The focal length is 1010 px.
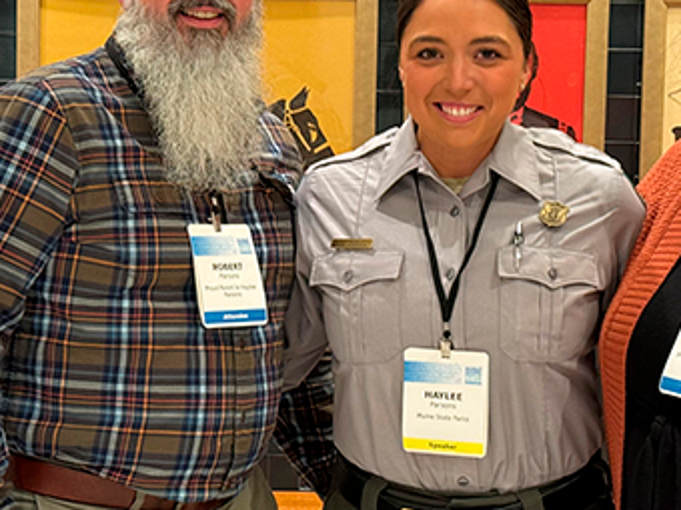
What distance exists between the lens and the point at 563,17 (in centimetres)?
262

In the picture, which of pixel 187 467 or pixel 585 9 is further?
pixel 585 9

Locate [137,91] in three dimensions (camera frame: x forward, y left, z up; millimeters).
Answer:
(1854, 371, 302)

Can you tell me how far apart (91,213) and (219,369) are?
0.35 meters

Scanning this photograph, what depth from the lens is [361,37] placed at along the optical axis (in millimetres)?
2646

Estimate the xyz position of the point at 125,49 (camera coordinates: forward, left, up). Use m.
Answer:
(1.87, 0.40, 0.38)

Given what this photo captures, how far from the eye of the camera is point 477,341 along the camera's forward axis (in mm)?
1783

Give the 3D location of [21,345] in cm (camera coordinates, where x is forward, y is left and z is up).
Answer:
(176, 54, -15)

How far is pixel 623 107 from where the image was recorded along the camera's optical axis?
2.65m

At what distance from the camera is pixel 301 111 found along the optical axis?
2.69 m

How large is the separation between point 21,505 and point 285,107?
1.30m

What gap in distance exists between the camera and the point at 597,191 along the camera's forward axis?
6.16 feet

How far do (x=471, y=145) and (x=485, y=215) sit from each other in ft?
0.43

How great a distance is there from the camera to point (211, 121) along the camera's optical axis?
1799 mm

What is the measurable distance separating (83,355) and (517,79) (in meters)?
0.91

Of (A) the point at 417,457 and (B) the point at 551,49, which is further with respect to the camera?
(B) the point at 551,49

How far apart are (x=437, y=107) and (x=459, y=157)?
0.36 feet

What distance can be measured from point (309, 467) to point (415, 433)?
0.53 meters

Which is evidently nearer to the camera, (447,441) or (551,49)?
(447,441)

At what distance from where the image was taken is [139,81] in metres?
1.85

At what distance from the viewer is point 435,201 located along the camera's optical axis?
6.12ft
